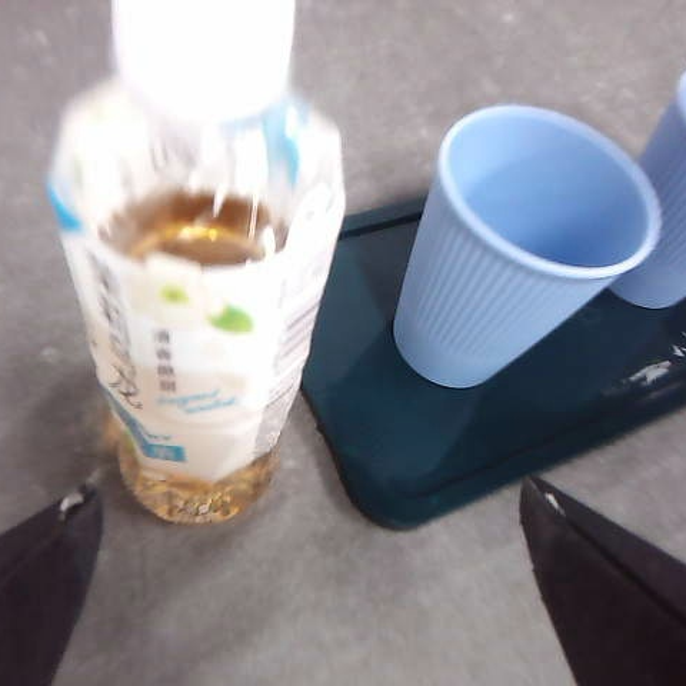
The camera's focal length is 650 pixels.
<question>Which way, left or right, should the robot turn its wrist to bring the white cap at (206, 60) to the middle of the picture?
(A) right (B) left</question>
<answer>B</answer>
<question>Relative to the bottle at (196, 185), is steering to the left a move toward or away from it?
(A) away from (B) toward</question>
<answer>B</answer>
